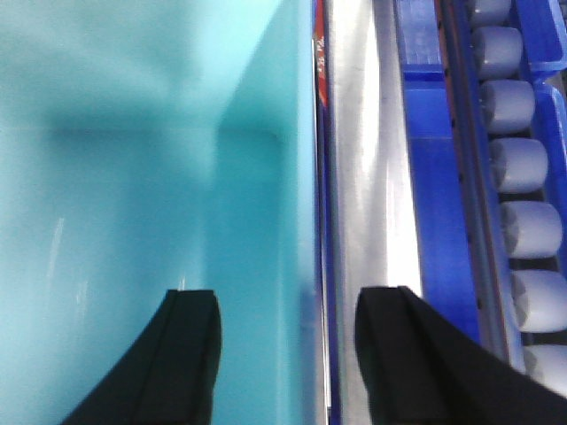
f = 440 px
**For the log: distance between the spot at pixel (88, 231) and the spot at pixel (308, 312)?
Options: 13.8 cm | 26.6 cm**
13.8 cm

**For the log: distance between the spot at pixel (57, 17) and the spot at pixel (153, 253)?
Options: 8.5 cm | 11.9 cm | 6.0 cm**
11.9 cm

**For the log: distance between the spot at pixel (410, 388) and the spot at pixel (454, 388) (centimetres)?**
0.8 cm

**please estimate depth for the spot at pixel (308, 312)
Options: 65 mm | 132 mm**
132 mm

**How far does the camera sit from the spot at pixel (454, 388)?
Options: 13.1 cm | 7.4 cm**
7.4 cm

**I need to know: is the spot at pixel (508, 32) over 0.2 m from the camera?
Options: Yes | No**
Yes

